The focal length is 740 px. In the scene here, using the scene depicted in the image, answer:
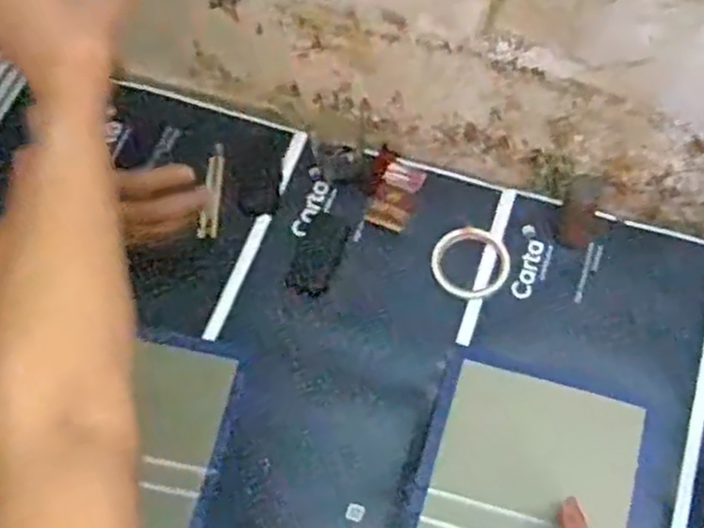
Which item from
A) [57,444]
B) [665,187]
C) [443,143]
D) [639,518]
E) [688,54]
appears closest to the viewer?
[57,444]

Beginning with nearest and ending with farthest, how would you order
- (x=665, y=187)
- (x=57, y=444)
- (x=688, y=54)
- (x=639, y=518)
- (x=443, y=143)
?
1. (x=57, y=444)
2. (x=688, y=54)
3. (x=639, y=518)
4. (x=665, y=187)
5. (x=443, y=143)

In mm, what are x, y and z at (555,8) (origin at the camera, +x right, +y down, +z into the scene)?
(203, -249, 729)

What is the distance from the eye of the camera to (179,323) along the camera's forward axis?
0.91m

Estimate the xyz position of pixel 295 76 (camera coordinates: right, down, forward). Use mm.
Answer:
(-66, -233, 971)

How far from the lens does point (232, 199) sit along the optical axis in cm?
98.5

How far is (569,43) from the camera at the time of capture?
760mm

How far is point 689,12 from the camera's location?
0.67 metres

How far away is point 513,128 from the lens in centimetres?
89.9

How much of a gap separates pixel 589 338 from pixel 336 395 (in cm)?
32.1

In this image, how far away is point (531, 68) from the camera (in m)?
0.81

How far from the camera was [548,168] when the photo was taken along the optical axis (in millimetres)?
936

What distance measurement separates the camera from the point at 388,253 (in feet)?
3.08

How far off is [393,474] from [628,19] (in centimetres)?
53.6

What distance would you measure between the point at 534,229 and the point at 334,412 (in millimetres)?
348

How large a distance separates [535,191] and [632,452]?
396 millimetres

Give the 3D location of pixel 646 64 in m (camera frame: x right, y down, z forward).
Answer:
(0.304, -0.204, 0.744)

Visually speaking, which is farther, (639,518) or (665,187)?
(665,187)

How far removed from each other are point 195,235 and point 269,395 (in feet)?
0.76

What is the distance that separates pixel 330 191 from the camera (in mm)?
979

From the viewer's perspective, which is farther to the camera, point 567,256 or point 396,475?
point 567,256

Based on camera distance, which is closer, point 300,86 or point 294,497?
point 294,497

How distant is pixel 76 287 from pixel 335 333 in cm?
50.7
